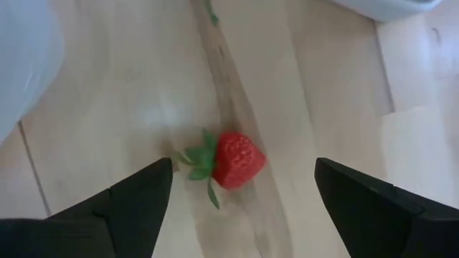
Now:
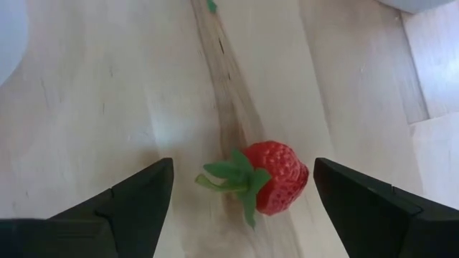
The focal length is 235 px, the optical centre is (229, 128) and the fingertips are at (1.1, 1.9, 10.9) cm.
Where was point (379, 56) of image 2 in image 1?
[354, 59]
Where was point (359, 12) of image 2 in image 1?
[339, 21]
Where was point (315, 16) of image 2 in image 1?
[301, 25]
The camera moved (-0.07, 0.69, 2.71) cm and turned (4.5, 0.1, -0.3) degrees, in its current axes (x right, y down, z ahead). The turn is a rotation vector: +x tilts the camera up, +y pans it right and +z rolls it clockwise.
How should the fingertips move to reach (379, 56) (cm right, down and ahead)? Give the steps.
Match in image 1: (354, 59)
Lens distortion: small
Without the rotation = (354, 59) rotated by (-4.5, -0.1, 0.3) degrees = (351, 79)
Shift in x = 351 - 379 = -28 px
Pixels from centre = 351 - 229 = 122 px
Depth = (focal length · move right - pixels from centre · move ahead) / shift = (235 · (-0.07) - 122 · 2.71) / (-28) = (-16.45 - 330.62) / (-28) = -347.07 / (-28) = 12.4 cm
Right of the camera ≈ 8.1 cm
Down from the camera ≈ -3.8 cm
Offset = (right, down, depth) - fingertips = (8.1, -3.8, 12.4) - (1.1, 1.9, 10.9) = (7.0, -5.7, 1.5) cm
Between the fingers? no
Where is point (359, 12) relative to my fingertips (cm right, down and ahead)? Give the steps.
Match in image 1: (339, 21)
Lens distortion: small
Without the rotation = (339, 21) rotated by (-4.5, -0.1, 0.3) degrees = (336, 43)
Shift in y = 43 - 12 = 31 px
Pixels from centre = 43 - 128 = -85 px
Depth = (focal length · move down - pixels from centre · move ahead) / shift = (235 · 0.69 - (-85) · 2.71) / 31 = (162.15 - (-230.35)) / 31 = 392.5 / 31 = 12.7 cm
Right of the camera ≈ 7.2 cm
Down from the camera ≈ -6.3 cm
Offset = (right, down, depth) - fingertips = (7.2, -6.3, 12.7) - (1.1, 1.9, 10.9) = (6.1, -8.2, 1.8) cm
Between the fingers? no
